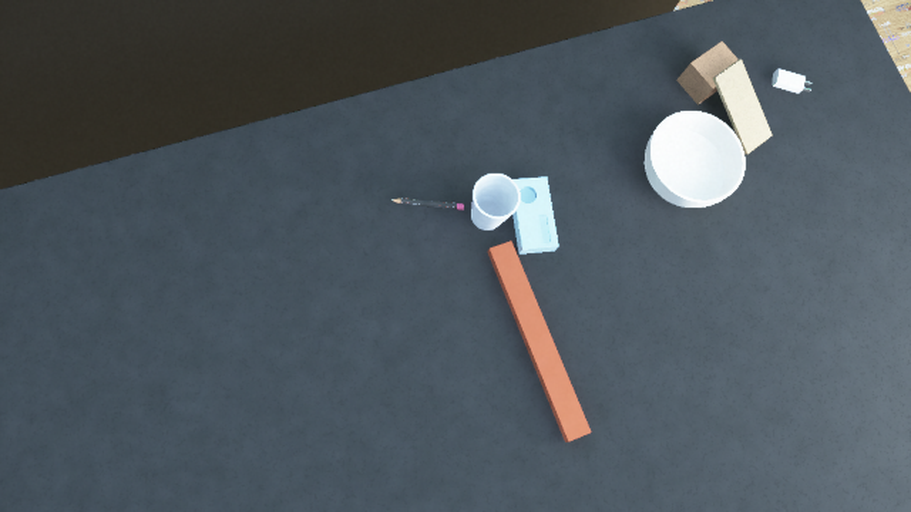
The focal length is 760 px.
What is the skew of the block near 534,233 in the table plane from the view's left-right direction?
roughly 83°
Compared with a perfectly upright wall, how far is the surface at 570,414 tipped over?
roughly 90°
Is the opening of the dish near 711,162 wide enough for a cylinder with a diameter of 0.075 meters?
yes
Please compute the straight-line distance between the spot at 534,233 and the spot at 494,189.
roughly 0.085 meters
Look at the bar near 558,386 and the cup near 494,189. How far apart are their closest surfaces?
roughly 0.027 meters
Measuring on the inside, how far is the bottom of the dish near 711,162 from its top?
roughly 0.043 meters
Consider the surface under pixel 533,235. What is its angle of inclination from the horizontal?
roughly 1°
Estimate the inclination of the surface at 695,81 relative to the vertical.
roughly 1°
